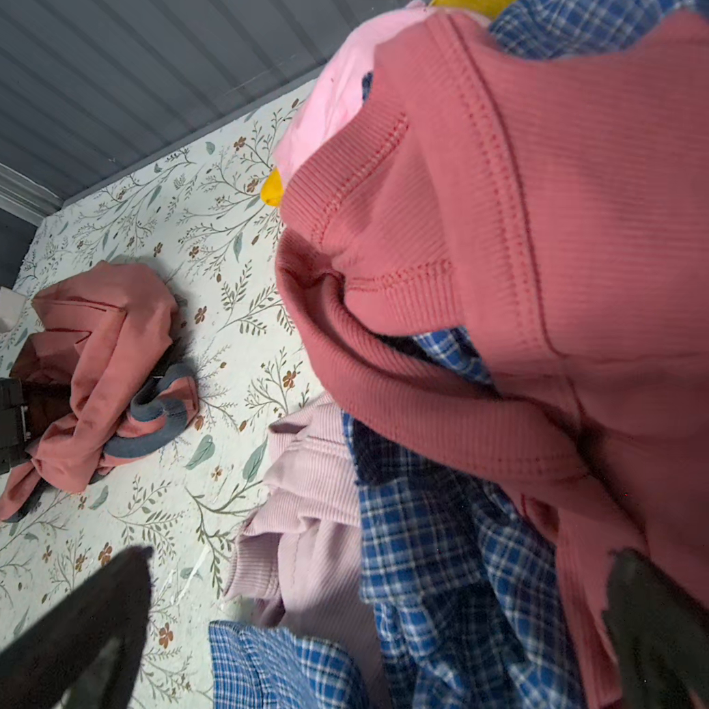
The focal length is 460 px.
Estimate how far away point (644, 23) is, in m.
0.121
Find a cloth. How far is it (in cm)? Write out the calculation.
Location: (106, 313)
Endpoints: (32, 304), (110, 468)
Size in pixels = √((110 − 32)² + (468 − 304)²) = 182 px
Physical size ≈ 16.8 cm
Depth = focal length × physical size / size in pixels = 460 × 16.8 / 182 = 42.5 cm
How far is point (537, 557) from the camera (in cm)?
14.6
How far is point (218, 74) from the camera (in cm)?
54.4
